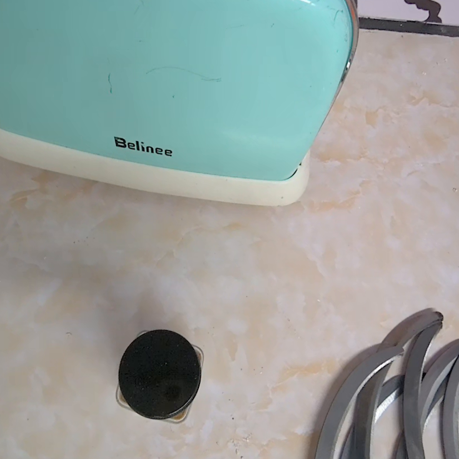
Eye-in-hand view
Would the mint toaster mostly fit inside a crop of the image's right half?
no
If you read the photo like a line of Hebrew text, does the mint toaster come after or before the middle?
after
